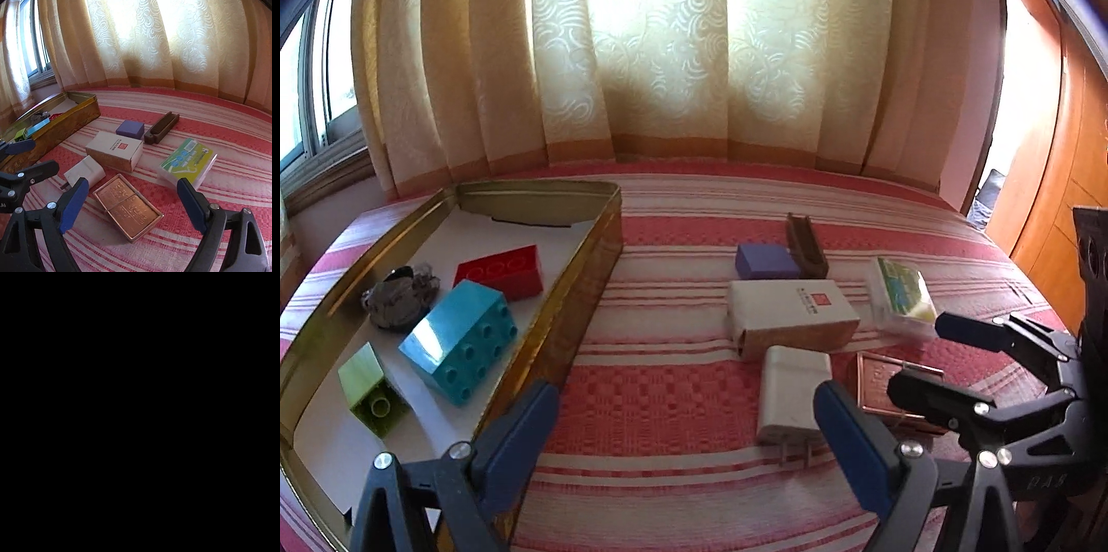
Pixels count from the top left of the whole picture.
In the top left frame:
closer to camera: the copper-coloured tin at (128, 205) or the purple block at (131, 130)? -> The copper-coloured tin
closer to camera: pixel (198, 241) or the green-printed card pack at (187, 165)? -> Pixel (198, 241)
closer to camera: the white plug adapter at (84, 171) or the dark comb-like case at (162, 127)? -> The white plug adapter
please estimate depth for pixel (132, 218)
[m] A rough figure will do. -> Around 0.10 m
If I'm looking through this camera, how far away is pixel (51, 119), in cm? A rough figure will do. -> Around 27 cm
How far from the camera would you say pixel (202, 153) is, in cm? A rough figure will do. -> Around 15 cm
